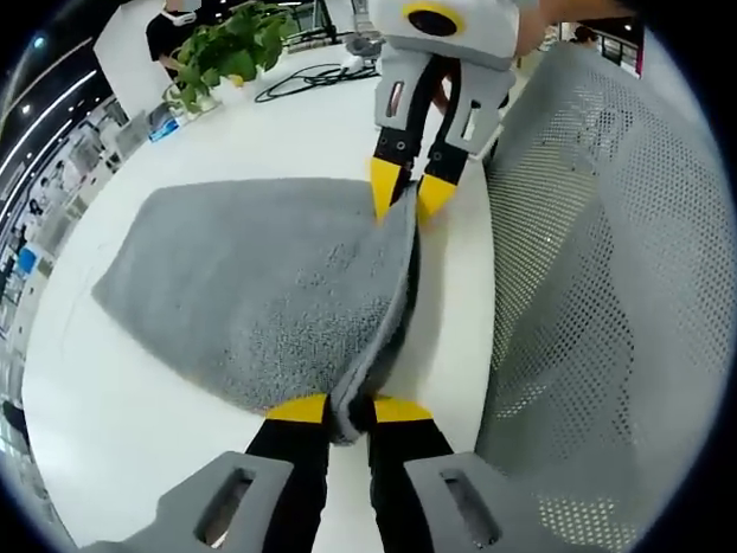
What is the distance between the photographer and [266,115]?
372 millimetres

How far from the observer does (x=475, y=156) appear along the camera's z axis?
0.141 metres

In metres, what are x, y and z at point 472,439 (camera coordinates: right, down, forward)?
(0.056, 0.086, 0.105)

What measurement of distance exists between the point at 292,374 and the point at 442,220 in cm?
14.8

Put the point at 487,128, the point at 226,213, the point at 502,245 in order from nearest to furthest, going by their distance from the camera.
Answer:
the point at 487,128, the point at 502,245, the point at 226,213

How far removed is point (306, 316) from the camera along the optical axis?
0.450 feet

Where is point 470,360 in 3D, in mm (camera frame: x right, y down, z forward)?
(58, 47, 128)

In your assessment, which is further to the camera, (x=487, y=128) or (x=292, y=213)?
(x=292, y=213)

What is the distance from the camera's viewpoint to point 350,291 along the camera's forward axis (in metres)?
0.145

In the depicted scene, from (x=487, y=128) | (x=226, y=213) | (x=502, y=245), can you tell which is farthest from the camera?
(x=226, y=213)

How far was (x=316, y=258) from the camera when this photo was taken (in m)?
0.161

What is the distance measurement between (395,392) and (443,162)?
5.64 inches

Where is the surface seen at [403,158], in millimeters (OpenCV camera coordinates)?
(24, -81, 159)

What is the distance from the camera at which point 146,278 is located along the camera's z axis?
0.162 metres

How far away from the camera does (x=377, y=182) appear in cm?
17.1

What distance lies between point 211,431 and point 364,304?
5.18 inches

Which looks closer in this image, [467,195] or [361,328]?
[361,328]

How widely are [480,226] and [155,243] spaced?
0.976 feet

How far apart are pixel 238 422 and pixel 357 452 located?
0.075m

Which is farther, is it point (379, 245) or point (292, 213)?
point (292, 213)

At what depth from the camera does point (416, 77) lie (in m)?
0.129

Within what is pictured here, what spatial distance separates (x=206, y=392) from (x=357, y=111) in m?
0.379

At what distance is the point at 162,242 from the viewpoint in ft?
0.596
